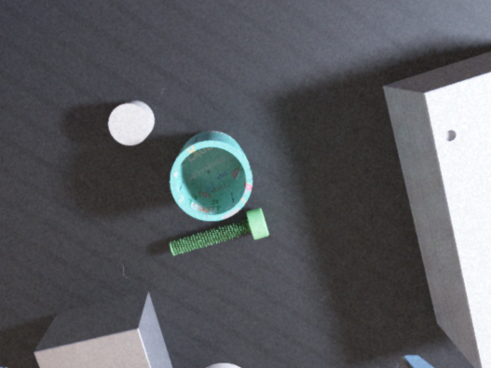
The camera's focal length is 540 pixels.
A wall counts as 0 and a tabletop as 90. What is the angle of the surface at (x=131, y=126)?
90°
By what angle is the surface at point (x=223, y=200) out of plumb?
2°
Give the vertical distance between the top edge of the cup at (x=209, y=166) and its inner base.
5 cm
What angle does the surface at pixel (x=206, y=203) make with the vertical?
2°
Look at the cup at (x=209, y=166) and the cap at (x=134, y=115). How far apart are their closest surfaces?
2 cm
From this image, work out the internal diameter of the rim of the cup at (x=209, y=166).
4 cm
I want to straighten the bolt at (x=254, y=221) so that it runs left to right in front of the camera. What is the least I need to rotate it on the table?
16°
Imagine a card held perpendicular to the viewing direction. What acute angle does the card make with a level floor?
14°
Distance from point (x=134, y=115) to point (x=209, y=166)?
6 cm
